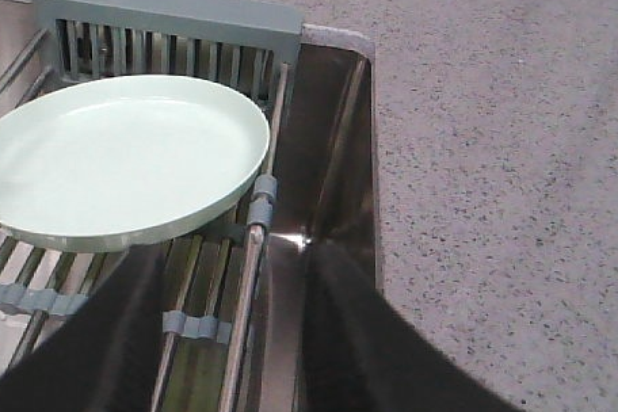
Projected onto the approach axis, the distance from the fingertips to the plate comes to 287 mm.
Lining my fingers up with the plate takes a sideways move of 79 mm left.
